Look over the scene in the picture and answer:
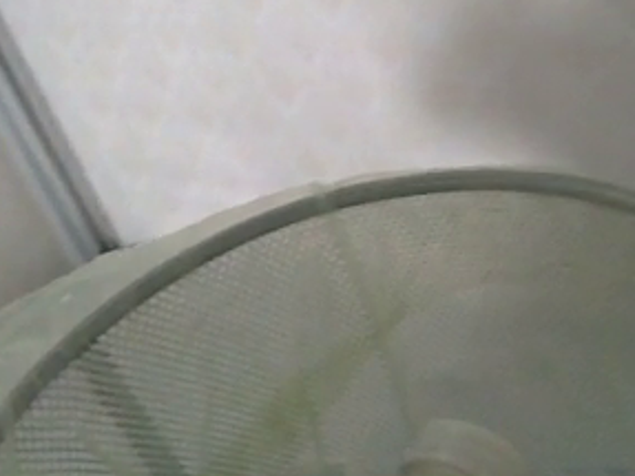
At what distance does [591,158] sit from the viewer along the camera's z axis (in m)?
0.508

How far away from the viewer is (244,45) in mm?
607

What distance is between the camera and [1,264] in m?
0.840

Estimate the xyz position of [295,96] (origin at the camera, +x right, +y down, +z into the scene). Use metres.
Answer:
(-0.015, -0.100, 0.614)

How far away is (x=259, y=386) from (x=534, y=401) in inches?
4.31

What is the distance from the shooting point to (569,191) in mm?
291

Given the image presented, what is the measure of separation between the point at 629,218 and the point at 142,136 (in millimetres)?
545

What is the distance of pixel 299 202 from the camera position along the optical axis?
324 millimetres

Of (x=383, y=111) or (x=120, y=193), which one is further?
(x=120, y=193)

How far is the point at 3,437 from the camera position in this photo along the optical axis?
0.282 meters

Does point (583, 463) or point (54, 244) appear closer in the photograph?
point (583, 463)

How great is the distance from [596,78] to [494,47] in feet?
0.200

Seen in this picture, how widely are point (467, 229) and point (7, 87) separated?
0.591 m

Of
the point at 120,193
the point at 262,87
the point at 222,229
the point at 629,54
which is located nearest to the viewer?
the point at 222,229

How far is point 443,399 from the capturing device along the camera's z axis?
0.360 meters

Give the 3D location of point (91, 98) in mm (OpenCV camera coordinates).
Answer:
(-194, -121, 762)

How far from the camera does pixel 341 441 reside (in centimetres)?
36.5

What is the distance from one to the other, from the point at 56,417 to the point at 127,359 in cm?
3.1

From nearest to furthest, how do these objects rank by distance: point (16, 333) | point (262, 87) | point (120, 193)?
point (16, 333) < point (262, 87) < point (120, 193)

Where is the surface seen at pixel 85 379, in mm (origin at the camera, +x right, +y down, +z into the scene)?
(-79, 48, 305)

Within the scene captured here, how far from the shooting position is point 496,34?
1.592 ft

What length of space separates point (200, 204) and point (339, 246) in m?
0.462

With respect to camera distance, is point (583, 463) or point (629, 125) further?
point (629, 125)
